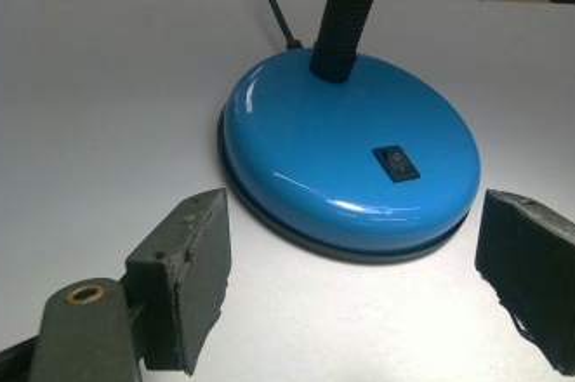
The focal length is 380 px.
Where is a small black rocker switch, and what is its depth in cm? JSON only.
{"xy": [396, 162], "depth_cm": 17.7}
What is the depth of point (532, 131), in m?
0.271
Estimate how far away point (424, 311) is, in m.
0.163
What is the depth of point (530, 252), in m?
0.079
